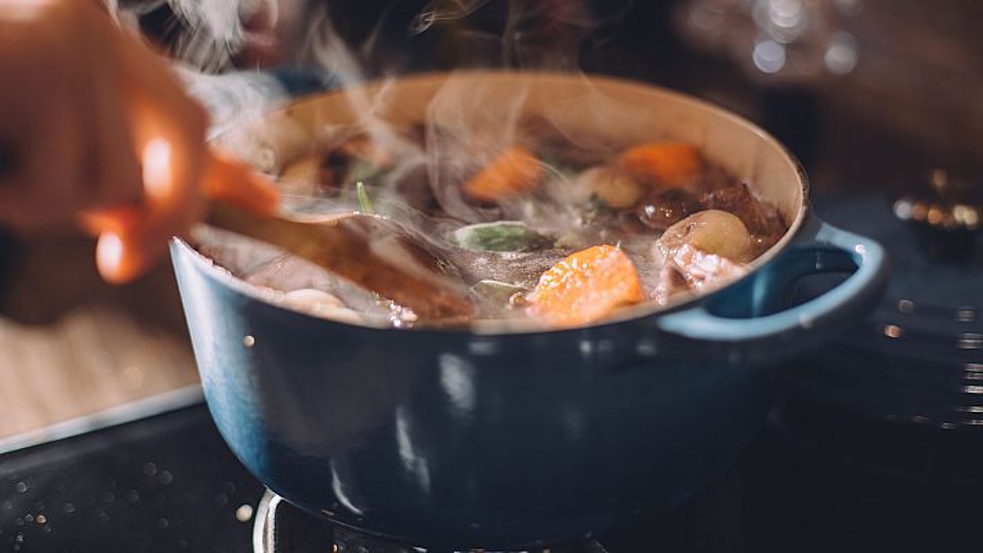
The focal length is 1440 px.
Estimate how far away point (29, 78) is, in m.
0.476
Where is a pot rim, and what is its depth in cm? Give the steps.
Pixel: (530, 324)
Edge pixels: (177, 241), (806, 185)
Size in pixels = √((806 - 177)² + (241 - 185)²) = 631 px
Real size ≈ 21.7 cm
Depth = focal length · real size / size in pixels = 1440 · 21.7 / 631 = 49.5 cm
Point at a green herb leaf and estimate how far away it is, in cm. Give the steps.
Pixel: (499, 237)
Edge pixels: (450, 235), (551, 241)
Size in pixels = √((551 - 450)² + (241 - 235)²) = 101 px
Real size ≈ 4.5 cm
Depth = focal length · real size / size in pixels = 1440 · 4.5 / 101 = 64.2 cm
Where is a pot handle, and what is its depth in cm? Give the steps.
Pixel: (772, 291)
Edge pixels: (662, 329), (885, 257)
Size in pixels = √((885 - 662)² + (329 - 257)²) = 234 px
Real size ≈ 8.1 cm
Depth = focal length · real size / size in pixels = 1440 · 8.1 / 234 = 49.8 cm
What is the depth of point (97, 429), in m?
0.687
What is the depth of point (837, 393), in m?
0.638
